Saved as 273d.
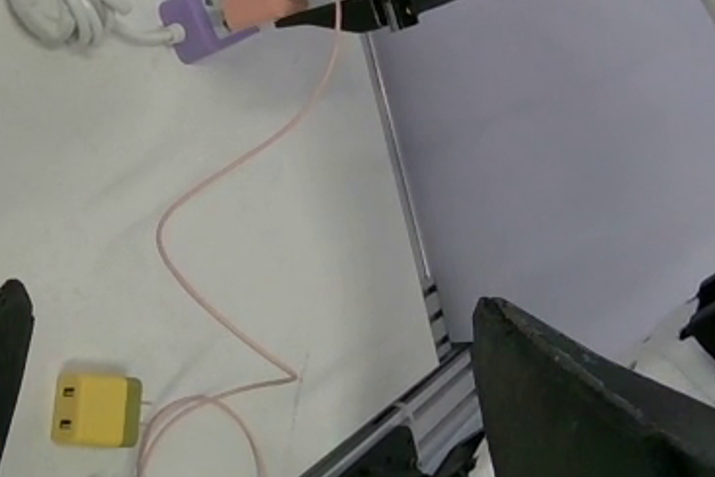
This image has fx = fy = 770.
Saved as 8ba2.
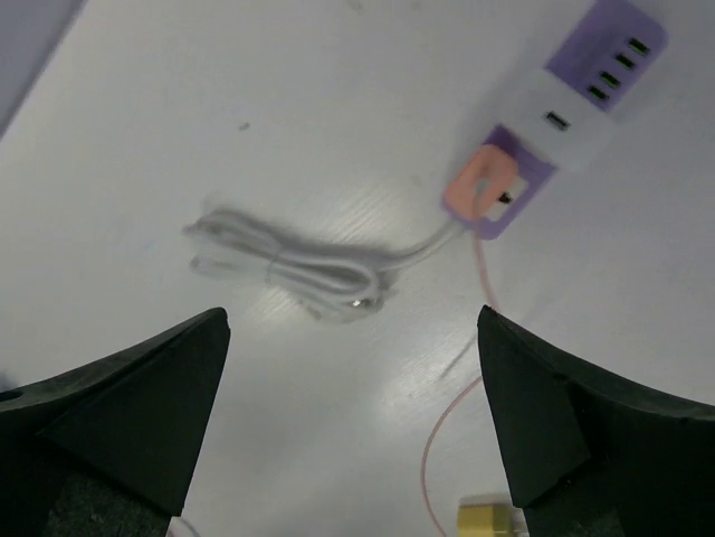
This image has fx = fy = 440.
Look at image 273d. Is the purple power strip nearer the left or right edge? left
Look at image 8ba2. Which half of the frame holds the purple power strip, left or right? right
